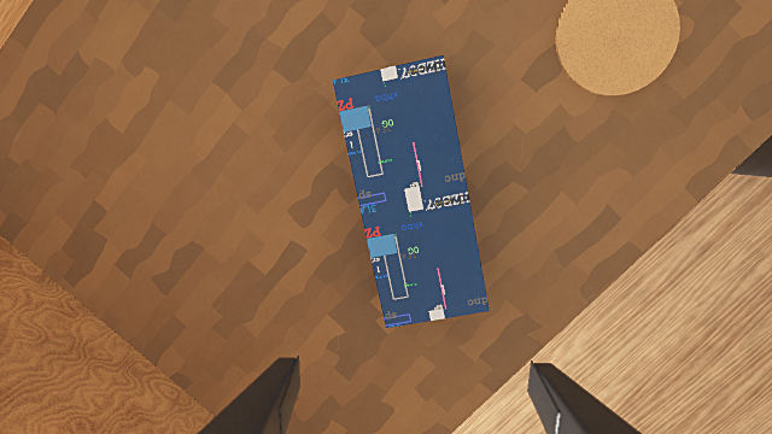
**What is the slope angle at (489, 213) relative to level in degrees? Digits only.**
0

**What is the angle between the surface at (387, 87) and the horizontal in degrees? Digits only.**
0

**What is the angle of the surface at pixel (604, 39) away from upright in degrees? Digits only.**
90

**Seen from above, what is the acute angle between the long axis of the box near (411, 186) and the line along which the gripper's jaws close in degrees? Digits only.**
77

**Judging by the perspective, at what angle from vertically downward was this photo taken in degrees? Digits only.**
10

